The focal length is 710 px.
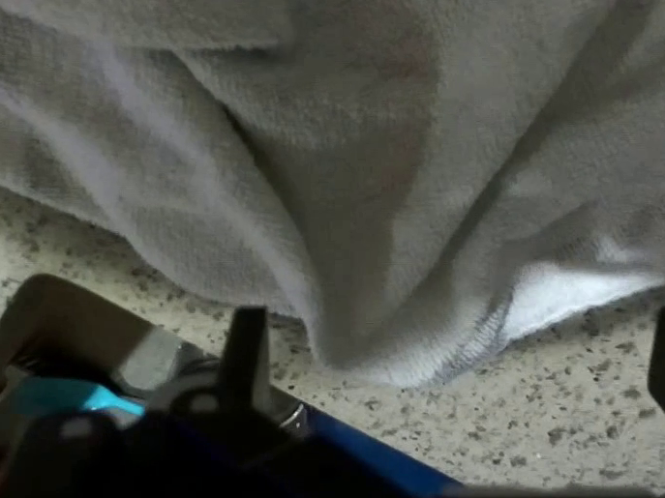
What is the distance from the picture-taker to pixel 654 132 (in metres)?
0.215

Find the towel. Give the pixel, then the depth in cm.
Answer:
(377, 96), 19.9 cm

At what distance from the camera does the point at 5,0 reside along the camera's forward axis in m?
0.171

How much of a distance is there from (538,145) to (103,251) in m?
0.150

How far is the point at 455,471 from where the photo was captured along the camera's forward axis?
1.039ft

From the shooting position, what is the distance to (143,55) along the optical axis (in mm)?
180

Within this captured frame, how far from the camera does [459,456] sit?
312 mm

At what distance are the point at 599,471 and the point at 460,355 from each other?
0.126m

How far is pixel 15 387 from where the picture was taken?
1.650ft

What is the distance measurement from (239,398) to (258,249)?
0.103m

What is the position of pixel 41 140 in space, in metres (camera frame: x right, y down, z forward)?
(-0.088, -0.033, 0.213)

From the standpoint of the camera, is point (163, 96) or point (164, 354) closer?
point (163, 96)

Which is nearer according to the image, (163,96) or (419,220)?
(163,96)

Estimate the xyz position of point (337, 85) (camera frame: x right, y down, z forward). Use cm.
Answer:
(0.1, -4.5, 19.6)

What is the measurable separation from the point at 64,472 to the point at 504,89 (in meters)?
0.154

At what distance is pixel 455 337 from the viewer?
240mm

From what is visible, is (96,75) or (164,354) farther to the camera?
(164,354)

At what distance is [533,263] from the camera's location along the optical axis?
0.238 metres
